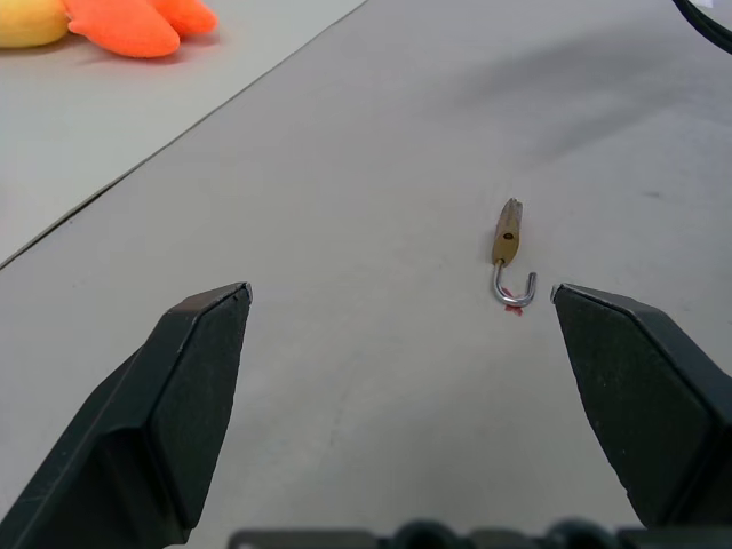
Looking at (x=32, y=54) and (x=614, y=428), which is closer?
(x=614, y=428)

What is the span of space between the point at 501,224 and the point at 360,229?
0.226ft

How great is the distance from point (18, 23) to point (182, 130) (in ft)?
0.538

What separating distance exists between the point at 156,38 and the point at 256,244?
0.711 ft

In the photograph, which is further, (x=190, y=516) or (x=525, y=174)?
(x=525, y=174)

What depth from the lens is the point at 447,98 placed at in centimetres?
31.0

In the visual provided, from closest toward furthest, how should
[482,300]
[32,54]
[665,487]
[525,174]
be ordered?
[665,487], [482,300], [525,174], [32,54]

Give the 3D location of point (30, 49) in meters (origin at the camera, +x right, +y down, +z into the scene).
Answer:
(-0.261, -0.176, 0.348)

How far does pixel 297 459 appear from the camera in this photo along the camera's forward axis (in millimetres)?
149

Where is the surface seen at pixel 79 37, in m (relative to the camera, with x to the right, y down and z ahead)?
(-0.233, -0.194, 0.363)

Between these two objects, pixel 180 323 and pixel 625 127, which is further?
pixel 625 127

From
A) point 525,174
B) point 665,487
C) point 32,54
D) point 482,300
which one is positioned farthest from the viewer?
point 32,54

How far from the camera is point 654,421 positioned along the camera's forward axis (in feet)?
0.226

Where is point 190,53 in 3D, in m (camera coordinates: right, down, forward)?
(-0.136, -0.174, 0.349)

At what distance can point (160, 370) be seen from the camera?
6.4 centimetres

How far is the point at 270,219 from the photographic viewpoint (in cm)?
22.7

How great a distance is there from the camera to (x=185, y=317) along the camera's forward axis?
0.075 meters

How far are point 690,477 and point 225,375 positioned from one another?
0.076 meters

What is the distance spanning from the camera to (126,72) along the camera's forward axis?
32.7 centimetres

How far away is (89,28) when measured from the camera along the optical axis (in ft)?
1.055

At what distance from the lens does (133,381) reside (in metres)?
0.063

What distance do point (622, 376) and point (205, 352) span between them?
0.234 ft

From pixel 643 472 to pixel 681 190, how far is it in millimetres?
239
